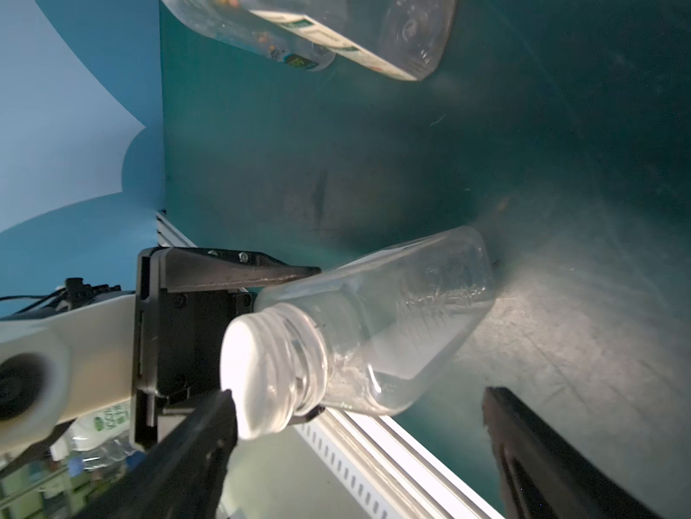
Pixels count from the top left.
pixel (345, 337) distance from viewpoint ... 4.0in
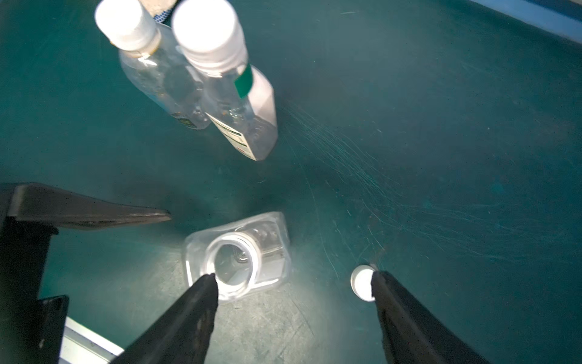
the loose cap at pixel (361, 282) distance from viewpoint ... 11.1in
